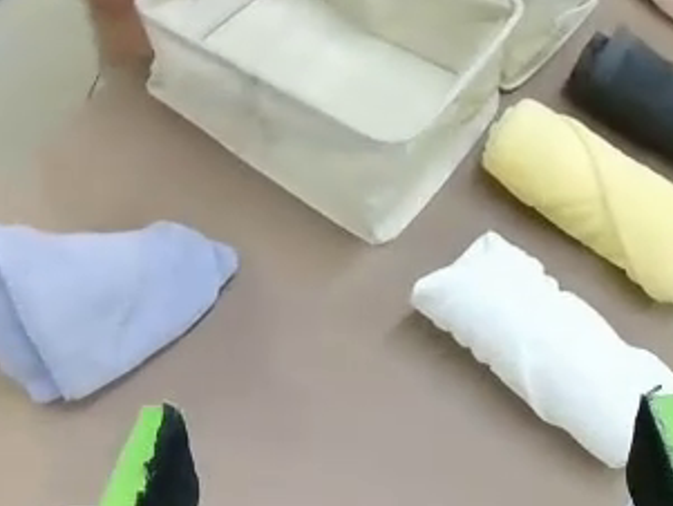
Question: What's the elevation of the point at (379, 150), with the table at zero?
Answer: It's 12.7 cm up.

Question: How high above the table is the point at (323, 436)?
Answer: Its height is 0.0 cm.

